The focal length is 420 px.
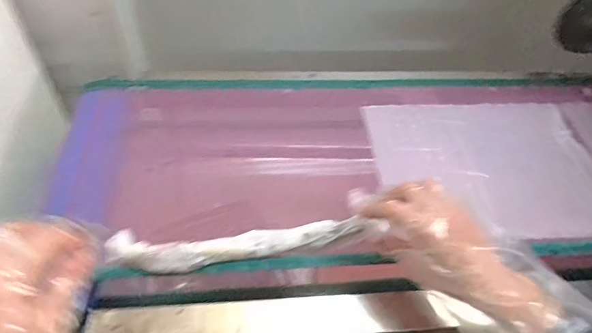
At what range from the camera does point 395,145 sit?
21.22 inches

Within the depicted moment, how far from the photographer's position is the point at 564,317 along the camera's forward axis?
1.044ft

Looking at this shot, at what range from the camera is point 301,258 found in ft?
1.430

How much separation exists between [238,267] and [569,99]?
524 mm

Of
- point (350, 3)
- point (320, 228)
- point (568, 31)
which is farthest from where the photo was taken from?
point (350, 3)

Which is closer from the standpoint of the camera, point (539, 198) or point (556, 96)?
point (539, 198)

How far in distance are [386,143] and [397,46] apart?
2.155 feet

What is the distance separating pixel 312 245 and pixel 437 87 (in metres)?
0.332

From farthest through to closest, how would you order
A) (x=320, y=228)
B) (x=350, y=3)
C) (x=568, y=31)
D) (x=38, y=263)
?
(x=350, y=3), (x=568, y=31), (x=320, y=228), (x=38, y=263)

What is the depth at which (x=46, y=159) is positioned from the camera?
1.961 feet

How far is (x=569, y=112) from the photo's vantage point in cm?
59.5

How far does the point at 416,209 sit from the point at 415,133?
0.210 meters

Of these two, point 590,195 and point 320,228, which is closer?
point 320,228

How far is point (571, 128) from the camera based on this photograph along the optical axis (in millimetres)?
583

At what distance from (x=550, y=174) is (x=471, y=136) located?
0.353ft

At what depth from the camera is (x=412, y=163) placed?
53.1cm

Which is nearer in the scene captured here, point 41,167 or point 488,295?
point 488,295

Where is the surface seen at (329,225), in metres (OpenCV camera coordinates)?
(0.036, 0.062, 0.449)

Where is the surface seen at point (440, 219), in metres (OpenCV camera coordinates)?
(0.119, 0.044, 0.349)

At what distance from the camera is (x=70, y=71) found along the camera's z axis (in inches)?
28.72

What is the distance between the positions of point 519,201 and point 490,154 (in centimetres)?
7.2

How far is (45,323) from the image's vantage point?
0.828 ft

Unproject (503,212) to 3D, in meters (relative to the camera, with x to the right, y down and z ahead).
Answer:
(0.244, 0.054, 0.499)
